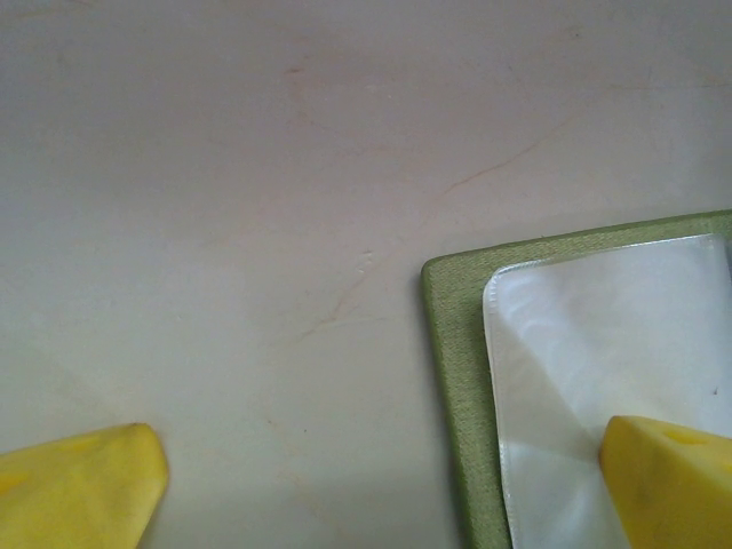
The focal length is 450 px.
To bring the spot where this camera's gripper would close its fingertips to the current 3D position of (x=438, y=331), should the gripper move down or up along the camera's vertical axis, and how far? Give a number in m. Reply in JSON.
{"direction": "up", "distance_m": 0.022}

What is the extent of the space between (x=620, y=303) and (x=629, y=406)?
2.5 centimetres

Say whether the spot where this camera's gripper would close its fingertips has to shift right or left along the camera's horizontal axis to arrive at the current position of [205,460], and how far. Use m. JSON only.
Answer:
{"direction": "left", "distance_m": 0.036}

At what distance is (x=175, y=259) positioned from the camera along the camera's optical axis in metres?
0.098

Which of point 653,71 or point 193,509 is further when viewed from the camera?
point 653,71

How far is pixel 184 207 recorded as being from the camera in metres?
0.099

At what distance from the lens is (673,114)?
115 millimetres

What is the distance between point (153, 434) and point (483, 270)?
0.080 meters

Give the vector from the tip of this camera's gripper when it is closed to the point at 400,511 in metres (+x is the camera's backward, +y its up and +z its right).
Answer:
(-0.005, -0.018, 0.006)

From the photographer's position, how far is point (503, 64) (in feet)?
0.362

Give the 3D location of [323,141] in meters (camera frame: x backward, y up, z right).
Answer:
(-0.104, 0.031, -0.010)

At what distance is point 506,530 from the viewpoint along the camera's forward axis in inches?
3.96

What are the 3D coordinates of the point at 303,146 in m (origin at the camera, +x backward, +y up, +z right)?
(-0.103, 0.029, -0.014)

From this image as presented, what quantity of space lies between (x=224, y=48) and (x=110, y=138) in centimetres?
3.3

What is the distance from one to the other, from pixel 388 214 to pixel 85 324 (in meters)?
0.070

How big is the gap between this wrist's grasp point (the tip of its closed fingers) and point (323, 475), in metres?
0.015

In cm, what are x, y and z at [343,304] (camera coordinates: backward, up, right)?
(-10.1, -0.7, -0.5)

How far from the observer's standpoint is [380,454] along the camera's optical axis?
99mm

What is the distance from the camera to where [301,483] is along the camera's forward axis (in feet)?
0.317

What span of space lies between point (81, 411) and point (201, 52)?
8.3cm

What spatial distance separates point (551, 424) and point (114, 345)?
3.90 inches

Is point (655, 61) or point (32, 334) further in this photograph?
point (655, 61)

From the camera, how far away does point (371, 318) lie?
10.1 cm

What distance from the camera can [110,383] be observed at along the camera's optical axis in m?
0.094
